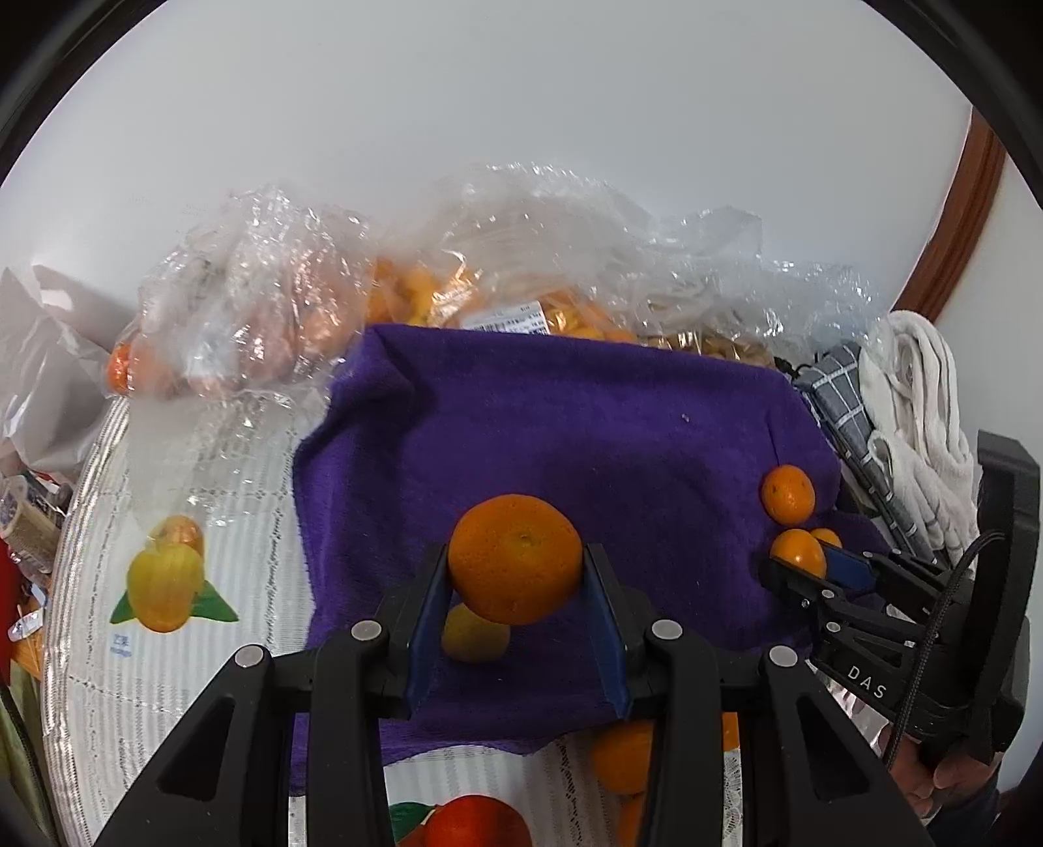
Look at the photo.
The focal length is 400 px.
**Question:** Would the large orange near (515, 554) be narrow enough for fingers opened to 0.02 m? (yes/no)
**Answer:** no

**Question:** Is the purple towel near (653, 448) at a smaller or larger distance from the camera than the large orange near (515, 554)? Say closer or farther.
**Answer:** farther

